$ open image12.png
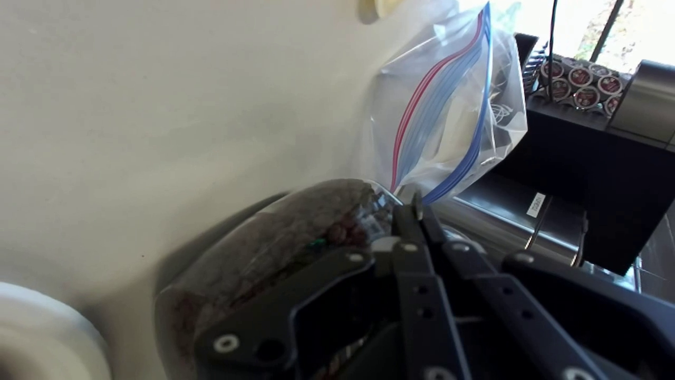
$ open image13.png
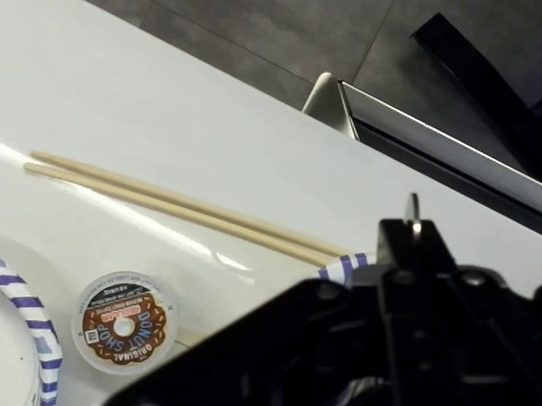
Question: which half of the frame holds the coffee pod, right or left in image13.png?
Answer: left

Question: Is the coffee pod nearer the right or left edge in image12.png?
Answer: right

